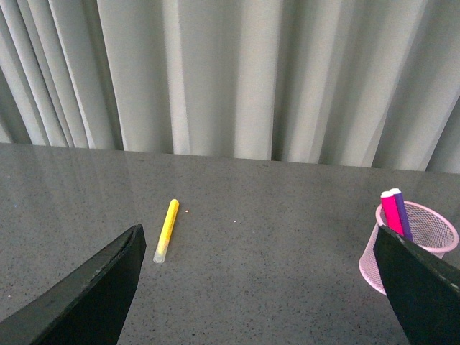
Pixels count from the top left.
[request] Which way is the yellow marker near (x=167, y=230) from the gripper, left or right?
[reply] left
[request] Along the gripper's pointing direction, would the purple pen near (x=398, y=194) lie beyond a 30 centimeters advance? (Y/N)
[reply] N.
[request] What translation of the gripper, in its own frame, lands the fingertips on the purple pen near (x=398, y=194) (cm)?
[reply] right 18.5 / down 11.2 / forward 19.6
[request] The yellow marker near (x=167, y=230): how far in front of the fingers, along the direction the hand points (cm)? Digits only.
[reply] 26.7
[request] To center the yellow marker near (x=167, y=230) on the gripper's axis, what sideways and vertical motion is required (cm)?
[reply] left 10.6 / down 22.5
